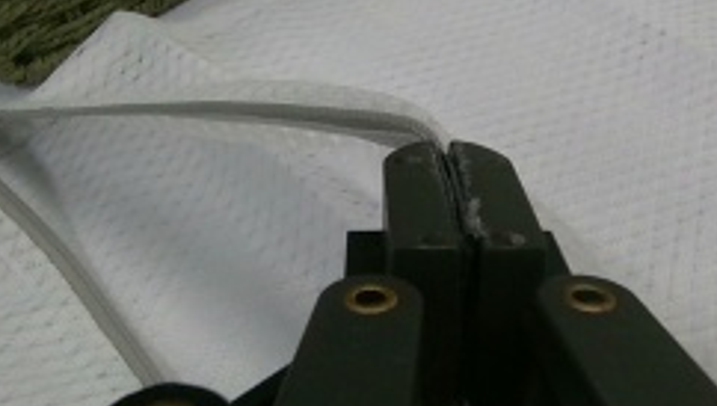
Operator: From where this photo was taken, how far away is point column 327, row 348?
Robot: The estimated depth of point column 327, row 348 from the camera is 6.7 cm.
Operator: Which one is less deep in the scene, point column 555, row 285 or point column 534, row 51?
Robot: For point column 555, row 285 versus point column 534, row 51, closer to the camera is point column 555, row 285.
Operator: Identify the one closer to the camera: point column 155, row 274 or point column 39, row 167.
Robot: Looking at point column 155, row 274 and point column 39, row 167, what sits nearer the lens is point column 155, row 274.
